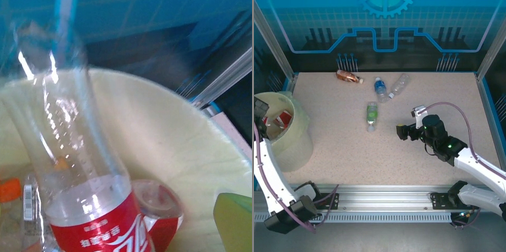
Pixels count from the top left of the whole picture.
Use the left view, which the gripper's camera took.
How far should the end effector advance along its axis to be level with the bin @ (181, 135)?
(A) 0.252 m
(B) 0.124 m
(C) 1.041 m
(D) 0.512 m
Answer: B
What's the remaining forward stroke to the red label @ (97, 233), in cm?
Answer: 1.4 cm.
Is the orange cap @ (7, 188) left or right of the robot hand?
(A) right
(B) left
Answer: B
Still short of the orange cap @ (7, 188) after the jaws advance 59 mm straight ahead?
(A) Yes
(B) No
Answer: A
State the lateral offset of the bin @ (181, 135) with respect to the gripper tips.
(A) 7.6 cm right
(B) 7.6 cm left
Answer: A
